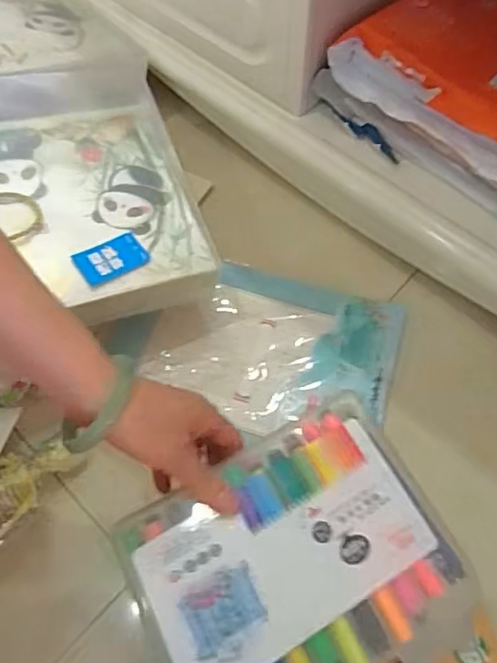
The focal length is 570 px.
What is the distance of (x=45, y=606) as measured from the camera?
0.510 m

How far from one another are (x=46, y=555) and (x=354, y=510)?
28.0cm

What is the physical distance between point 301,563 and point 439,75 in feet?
1.421

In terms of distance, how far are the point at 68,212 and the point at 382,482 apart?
1.191 ft

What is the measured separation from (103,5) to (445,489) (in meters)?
0.698

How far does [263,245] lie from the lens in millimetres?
681

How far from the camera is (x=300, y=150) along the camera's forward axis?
63.1 cm

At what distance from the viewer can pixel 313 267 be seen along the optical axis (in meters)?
0.661

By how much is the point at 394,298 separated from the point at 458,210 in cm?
12.9

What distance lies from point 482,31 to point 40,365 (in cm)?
52.6

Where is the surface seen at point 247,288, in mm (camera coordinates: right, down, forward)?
(0, -51, 638)

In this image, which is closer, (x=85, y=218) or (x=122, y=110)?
(x=85, y=218)

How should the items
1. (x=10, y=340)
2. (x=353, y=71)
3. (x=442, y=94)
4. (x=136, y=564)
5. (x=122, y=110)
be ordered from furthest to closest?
(x=122, y=110) → (x=353, y=71) → (x=442, y=94) → (x=136, y=564) → (x=10, y=340)

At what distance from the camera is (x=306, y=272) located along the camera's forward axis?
66.1 centimetres

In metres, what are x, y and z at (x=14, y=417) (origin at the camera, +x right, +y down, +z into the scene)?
(-0.210, 0.074, 0.544)

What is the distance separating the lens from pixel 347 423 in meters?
0.426

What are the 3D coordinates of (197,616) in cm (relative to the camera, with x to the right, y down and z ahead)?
(-3.1, 17.6, 38.8)

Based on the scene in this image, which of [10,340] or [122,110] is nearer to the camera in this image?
[10,340]

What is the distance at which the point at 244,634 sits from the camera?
1.250 feet

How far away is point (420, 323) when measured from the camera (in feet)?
2.027

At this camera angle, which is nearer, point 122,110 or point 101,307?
point 101,307

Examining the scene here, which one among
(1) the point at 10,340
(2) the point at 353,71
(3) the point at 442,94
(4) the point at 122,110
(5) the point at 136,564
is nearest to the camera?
(1) the point at 10,340

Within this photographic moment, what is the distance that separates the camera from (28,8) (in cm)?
68.1
